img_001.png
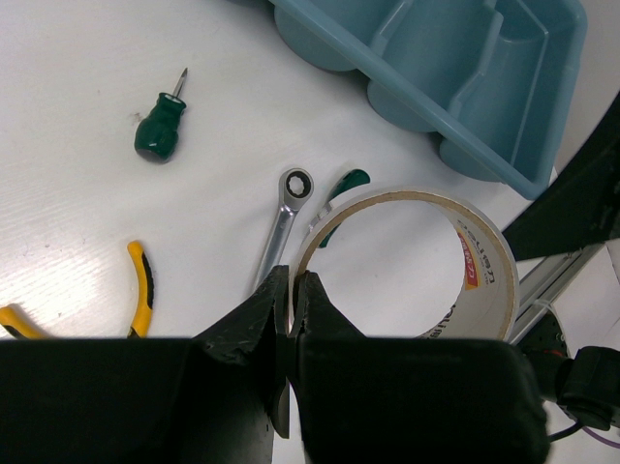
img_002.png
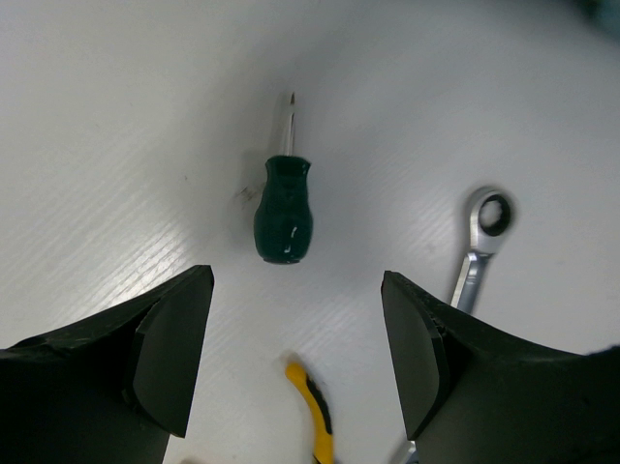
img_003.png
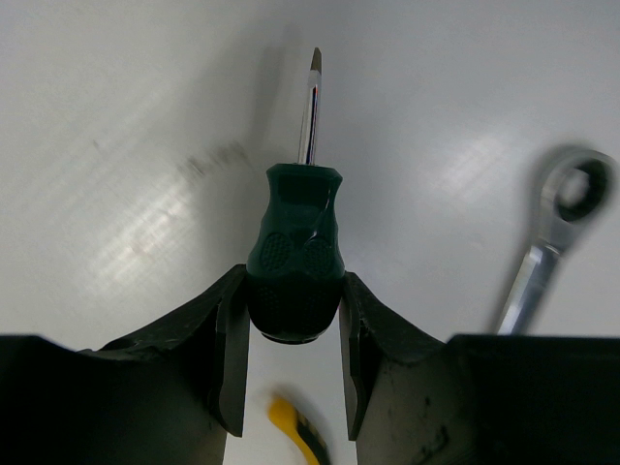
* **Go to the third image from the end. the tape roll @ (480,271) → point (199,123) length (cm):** 29.4
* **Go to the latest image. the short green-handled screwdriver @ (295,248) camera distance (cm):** 12.0
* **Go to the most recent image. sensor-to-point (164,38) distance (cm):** 13.1
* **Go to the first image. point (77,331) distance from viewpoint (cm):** 30.7
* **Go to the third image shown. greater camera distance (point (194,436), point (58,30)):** point (58,30)
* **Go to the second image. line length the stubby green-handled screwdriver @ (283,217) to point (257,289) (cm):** 5.8
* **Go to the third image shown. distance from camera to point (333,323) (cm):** 17.9
